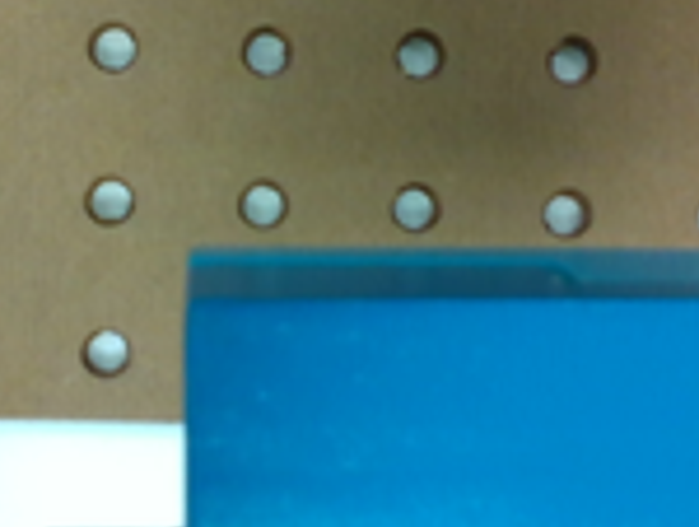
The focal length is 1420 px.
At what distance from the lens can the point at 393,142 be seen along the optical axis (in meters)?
0.24

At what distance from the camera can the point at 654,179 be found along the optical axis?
244mm

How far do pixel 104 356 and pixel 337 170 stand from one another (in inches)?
1.97

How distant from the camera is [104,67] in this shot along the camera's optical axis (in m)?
0.23

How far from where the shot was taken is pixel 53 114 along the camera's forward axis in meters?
0.23

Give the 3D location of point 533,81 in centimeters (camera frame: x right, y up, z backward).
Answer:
(3.0, 3.0, -24.0)

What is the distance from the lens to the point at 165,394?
0.24m

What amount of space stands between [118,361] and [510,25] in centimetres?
8.6

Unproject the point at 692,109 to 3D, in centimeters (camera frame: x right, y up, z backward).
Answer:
(5.6, 2.6, -24.4)

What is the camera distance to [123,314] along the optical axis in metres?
0.23

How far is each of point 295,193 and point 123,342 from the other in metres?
0.04

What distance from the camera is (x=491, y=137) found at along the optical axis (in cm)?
24.0

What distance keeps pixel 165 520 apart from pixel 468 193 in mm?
74

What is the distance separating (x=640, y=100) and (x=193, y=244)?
0.08 metres

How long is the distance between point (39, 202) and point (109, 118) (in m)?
0.02

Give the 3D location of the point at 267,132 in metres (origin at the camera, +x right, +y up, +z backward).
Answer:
(-0.013, 0.022, -0.236)

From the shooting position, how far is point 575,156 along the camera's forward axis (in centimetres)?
24.2

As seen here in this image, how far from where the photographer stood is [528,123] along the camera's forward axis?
0.24 metres
